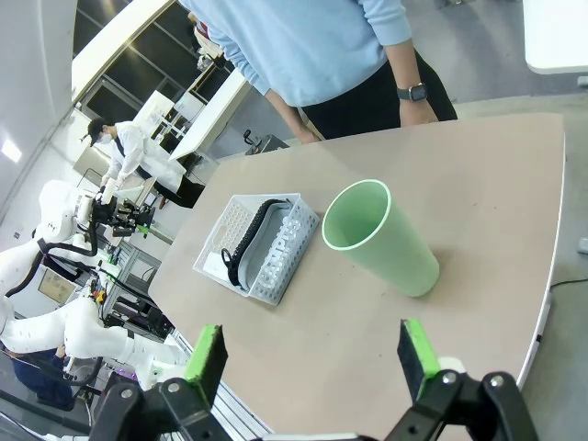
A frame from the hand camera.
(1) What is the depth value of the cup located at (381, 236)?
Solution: 310mm
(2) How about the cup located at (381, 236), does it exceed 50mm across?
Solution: yes
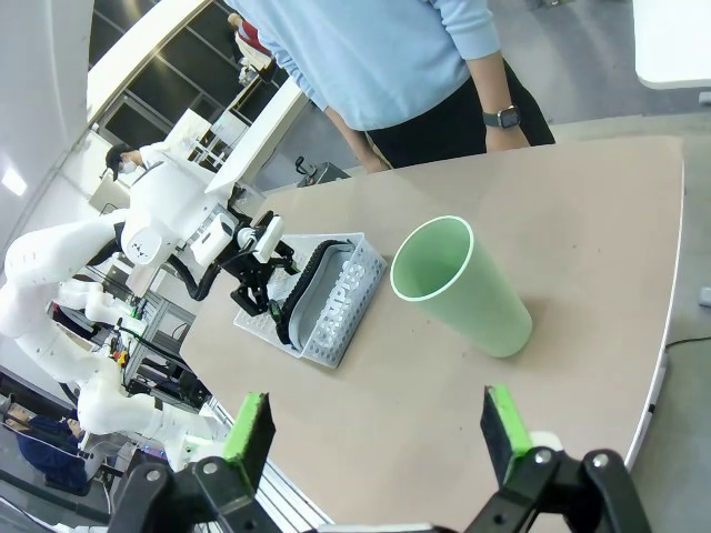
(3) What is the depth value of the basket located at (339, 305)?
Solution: 584mm
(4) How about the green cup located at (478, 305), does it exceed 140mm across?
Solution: no
